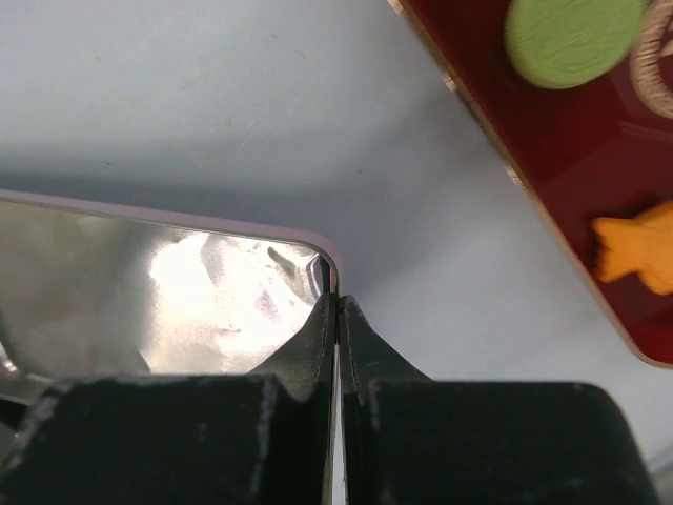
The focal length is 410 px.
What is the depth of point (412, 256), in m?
0.190
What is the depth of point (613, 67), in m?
0.154
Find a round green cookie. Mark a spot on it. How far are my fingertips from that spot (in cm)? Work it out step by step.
Where the fingertips would meet: pixel (337, 301), depth ≈ 14.9 cm
Round green cookie: pixel (564, 42), depth ≈ 14.4 cm
Forward = object depth − fingertip depth = 14.4 − 14.9 = -0.5 cm
Right of the fingertips ≈ 8.0 cm
Down from the fingertips ≈ -9.2 cm
Total distance = √(forward² + right² + down²) = √((-0.5)² + 8.0² + (-9.2)²) = 12.2 cm
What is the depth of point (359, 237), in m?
0.187
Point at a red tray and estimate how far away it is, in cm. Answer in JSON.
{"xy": [590, 146], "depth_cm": 16.5}
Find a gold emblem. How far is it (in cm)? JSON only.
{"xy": [653, 47], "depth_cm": 15.1}
